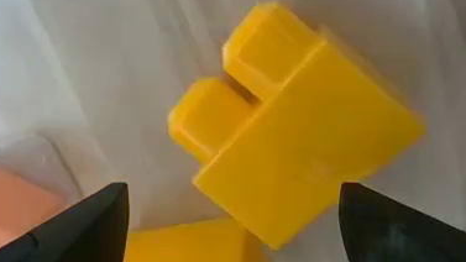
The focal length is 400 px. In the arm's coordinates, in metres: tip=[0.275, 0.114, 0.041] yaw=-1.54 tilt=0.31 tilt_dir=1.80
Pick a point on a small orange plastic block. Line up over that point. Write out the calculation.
Small orange plastic block: at (288, 142)
Going straight down, the gripper lands at: (248, 178)
Error right in the image ~ 0.011 m
Error up in the image ~ 0.013 m
Image right, in the arm's axes = (cos(yaw), sin(yaw)) = (cos(-1.54), sin(-1.54)) = (0.031, -1.000)
Image up, in the arm's axes = (-sin(yaw), cos(yaw)) = (1.000, 0.031)
Move = error right * image right + error up * image up = 0.011 * (0.031, -1.000) + 0.013 * (1.000, 0.031) = (0.013, -0.011) m
Goal = tip + move = (0.275, 0.114) + (0.013, -0.011) = (0.288, 0.103) m
Length of the move = sqrt(0.013**2 + (-0.011)**2) = 0.017 m
Lined up to begin with (within 0.02 m)? 0.017 < 0.02, so yes
